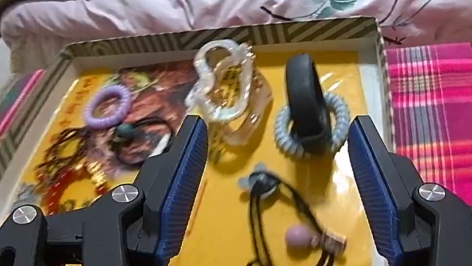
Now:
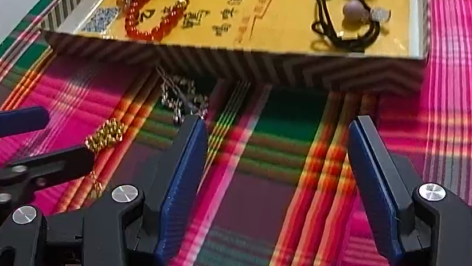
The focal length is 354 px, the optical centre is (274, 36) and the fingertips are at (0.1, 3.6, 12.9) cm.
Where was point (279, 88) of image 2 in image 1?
out of view
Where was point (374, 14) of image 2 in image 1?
[326, 243]
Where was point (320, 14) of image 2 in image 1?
[256, 248]
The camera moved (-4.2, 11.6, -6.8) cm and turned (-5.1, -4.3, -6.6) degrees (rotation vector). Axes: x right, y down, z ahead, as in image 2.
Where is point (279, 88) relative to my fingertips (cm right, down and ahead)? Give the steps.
In image 1: out of view, so can't triangulate
Depth by eye ≈ 22.5 cm
Right of the camera = (x − centre x) × depth ÷ focal length = (279 − 274) × 22.5 ÷ 354 = 0.3 cm
Down from the camera = (y − centre y) × depth ÷ focal length = (88 − 36) × 22.5 ÷ 354 = 3.3 cm
From the fingertips = (right, down, depth) − fingertips = (0.3, 3.3, 22.5) − (0.1, 3.6, 12.9) = (0.2, -0.3, 9.6) cm
Would closing now pinch that exact spot? no
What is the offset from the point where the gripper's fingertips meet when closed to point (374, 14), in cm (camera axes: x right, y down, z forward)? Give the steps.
In image 1: (326, 243)
Lens distortion: too large to triangulate
Depth by eye ≈ 24.3 cm
Right of the camera = (x − centre x) × depth ÷ focal length = (374 − 274) × 24.3 ÷ 354 = 6.9 cm
Down from the camera = (y − centre y) × depth ÷ focal length = (14 − 36) × 24.3 ÷ 354 = -1.5 cm
From the fingertips = (right, down, depth) − fingertips = (6.9, -1.5, 24.3) − (0.1, 3.6, 12.9) = (6.8, -5.1, 11.4) cm
Would closing now pinch that exact spot? no
